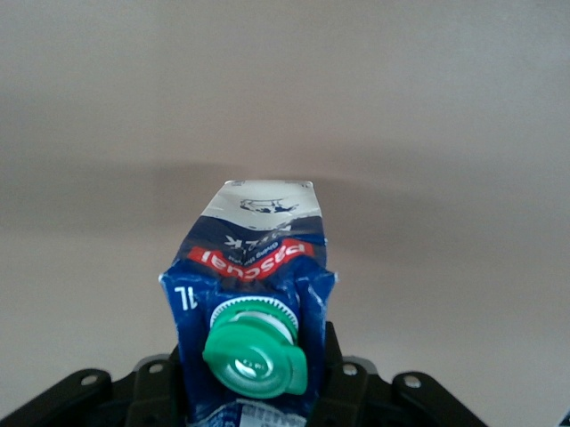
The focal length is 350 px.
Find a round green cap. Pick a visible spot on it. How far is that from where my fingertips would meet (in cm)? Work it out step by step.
Where the fingertips would meet: at (264, 340), depth ≈ 16.4 cm
Round green cap: at (252, 353), depth ≈ 10.8 cm
Ahead = object depth − fingertip depth = 10.8 − 16.4 = -5.6 cm
Right of the fingertips ≈ 0.0 cm
Down from the fingertips ≈ -1.6 cm
Total distance = √(ahead² + right² + down²) = √((-5.6)² + 0.0² + (-1.6)²) = 5.8 cm
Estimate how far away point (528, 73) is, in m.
0.379
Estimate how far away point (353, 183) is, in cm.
41.6
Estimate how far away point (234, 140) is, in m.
0.386
